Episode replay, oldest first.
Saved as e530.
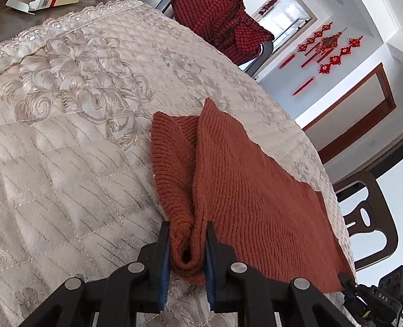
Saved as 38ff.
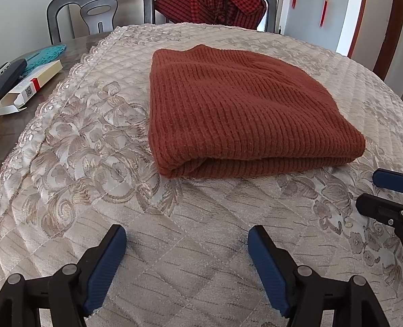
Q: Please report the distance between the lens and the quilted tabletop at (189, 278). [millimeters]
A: 107mm
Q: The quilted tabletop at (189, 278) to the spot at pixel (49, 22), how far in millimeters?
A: 904mm
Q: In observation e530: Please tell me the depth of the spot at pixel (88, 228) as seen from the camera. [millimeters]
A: 103mm
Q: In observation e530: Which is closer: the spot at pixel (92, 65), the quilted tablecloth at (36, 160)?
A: the quilted tablecloth at (36, 160)
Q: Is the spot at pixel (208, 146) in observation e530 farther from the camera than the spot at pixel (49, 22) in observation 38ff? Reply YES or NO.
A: NO
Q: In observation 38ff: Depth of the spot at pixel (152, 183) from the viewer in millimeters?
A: 149mm
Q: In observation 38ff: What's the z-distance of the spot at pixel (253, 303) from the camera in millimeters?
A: 98mm
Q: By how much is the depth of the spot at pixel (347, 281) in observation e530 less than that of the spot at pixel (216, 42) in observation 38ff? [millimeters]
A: 173mm
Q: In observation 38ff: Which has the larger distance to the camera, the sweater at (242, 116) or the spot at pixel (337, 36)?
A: the spot at pixel (337, 36)
